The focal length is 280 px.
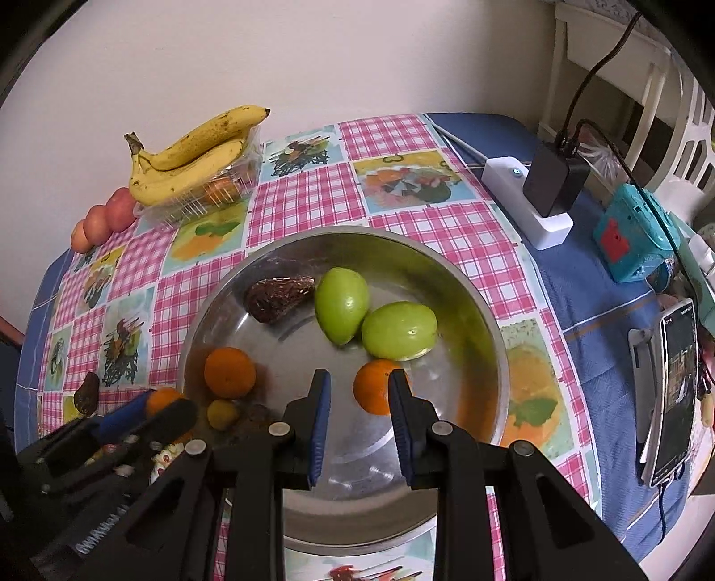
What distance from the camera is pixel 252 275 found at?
0.219 m

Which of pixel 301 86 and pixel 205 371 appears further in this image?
pixel 301 86

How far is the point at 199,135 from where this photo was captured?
0.257 metres

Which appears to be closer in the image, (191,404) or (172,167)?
(191,404)

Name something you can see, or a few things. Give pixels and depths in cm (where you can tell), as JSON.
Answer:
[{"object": "teal toy", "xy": [634, 237]}, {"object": "phone", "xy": [670, 393]}, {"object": "bowl", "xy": [473, 313], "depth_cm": 17.7}, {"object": "small orange", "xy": [375, 387], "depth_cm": 16.3}]

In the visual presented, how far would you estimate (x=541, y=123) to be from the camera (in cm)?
34.5

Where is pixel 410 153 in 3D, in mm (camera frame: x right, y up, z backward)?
(71, 200, -314)

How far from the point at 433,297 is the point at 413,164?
0.195 metres

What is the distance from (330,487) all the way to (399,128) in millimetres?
435

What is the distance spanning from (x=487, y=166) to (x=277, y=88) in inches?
12.76

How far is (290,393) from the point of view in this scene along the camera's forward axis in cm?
19.7

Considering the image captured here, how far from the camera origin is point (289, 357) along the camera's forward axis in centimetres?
21.1

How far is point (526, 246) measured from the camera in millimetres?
229

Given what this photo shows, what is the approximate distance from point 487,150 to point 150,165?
476 millimetres

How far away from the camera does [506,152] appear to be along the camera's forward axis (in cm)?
30.4

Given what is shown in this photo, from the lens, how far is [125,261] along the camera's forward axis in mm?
305

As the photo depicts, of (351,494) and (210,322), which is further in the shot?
(210,322)

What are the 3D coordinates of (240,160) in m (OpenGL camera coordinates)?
(-0.137, 0.173, -0.272)
